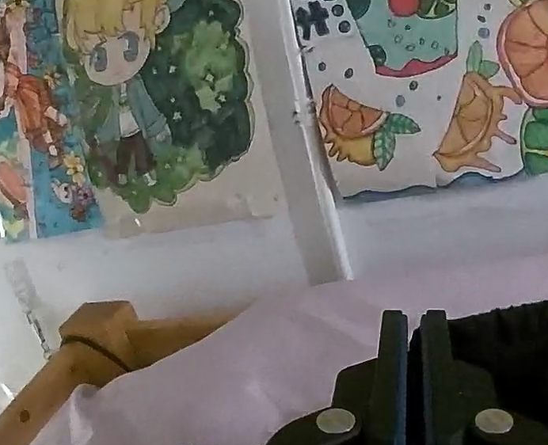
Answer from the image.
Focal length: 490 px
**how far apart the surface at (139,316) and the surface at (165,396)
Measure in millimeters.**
292

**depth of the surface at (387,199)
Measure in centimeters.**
49.3

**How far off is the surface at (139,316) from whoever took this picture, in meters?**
0.651

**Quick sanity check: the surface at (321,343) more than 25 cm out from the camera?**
yes

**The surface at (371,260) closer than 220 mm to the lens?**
no

